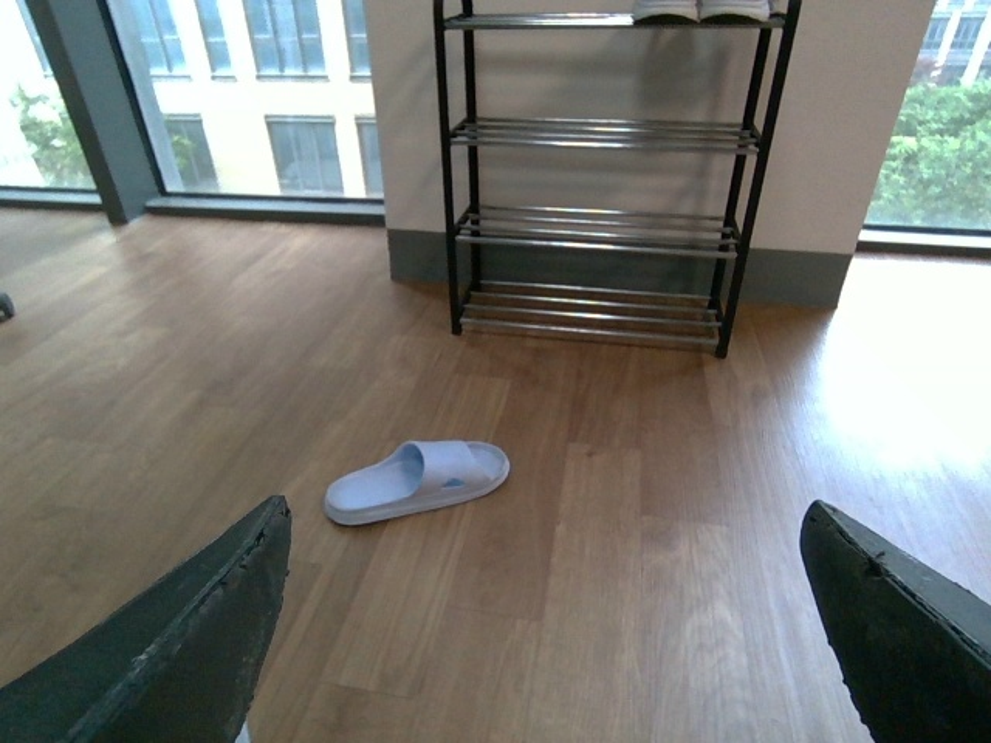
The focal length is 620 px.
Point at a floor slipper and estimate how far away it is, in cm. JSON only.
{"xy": [428, 475], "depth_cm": 79.2}
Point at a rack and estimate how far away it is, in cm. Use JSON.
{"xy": [562, 310], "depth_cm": 128.2}
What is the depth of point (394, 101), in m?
1.215
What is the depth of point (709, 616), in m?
0.666
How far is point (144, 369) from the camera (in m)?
1.107
